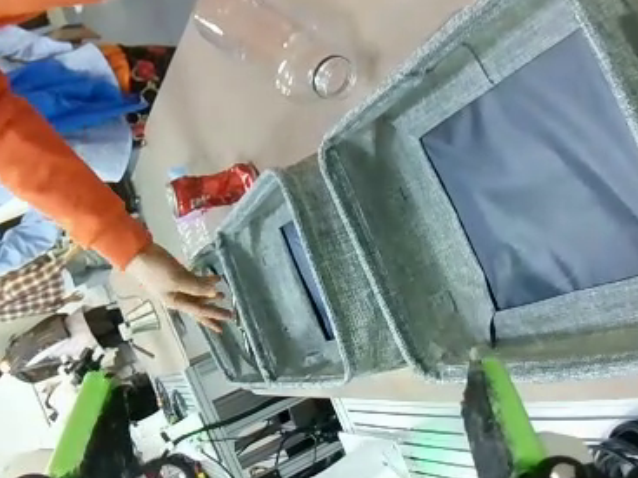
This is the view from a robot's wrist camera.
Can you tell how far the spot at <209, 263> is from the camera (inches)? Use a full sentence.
Looking through the camera, the spot at <209, 263> is about 40.2 in away.
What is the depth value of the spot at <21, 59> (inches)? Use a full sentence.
In camera coordinates, the spot at <21, 59> has a depth of 47.8 in.
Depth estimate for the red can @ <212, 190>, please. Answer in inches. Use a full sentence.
The distance between the camera and the red can @ <212, 190> comes out to 33.2 in.
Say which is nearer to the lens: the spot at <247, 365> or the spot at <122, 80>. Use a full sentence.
Comparing the spot at <247, 365> with the spot at <122, 80>, the nearer to the camera is the spot at <247, 365>.
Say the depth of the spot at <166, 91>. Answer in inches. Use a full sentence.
Relative to the camera, the spot at <166, 91> sits at a depth of 42.2 in.
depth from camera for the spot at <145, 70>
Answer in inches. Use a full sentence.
Looking through the camera, the spot at <145, 70> is about 53.2 in away.
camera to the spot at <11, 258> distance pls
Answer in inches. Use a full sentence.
The z-distance from the camera to the spot at <11, 258> is 54.2 in.
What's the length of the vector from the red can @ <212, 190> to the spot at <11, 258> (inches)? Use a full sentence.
As the crow flies, the red can @ <212, 190> to the spot at <11, 258> is 31.6 in.
